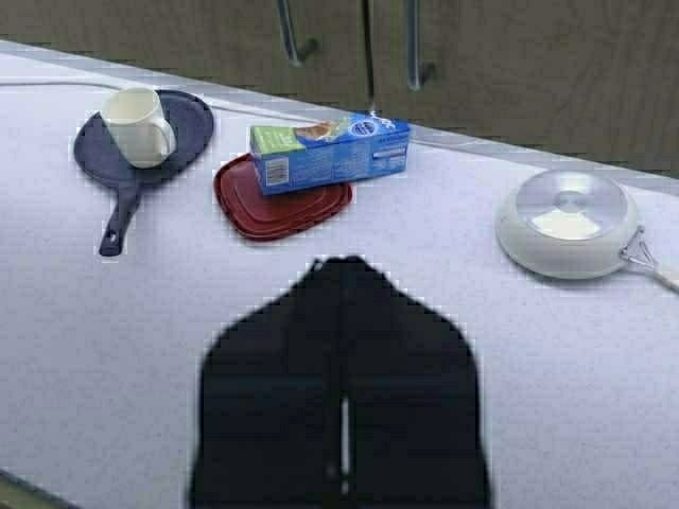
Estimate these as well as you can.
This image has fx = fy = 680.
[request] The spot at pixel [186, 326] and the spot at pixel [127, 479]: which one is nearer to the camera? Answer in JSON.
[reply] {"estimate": "spot at pixel [127, 479]"}
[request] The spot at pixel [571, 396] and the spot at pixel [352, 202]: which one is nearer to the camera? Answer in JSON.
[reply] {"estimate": "spot at pixel [571, 396]"}
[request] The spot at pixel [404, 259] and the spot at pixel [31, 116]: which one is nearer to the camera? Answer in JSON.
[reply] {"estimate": "spot at pixel [404, 259]"}
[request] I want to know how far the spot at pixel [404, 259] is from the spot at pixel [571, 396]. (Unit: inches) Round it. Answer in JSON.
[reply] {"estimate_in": 9}
